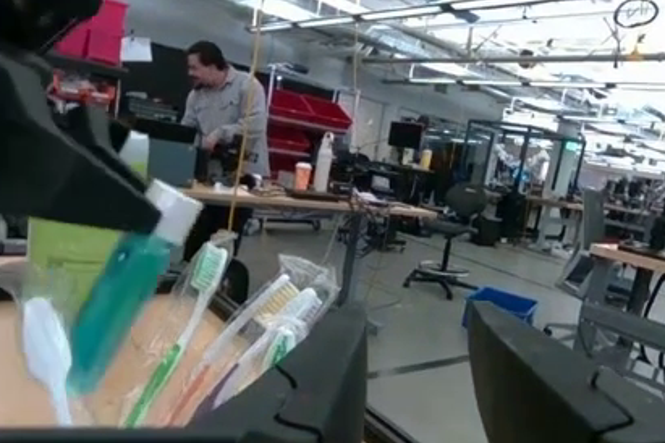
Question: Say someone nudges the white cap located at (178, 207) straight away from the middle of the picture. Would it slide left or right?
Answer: Left.

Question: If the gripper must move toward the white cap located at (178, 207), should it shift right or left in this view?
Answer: Left.

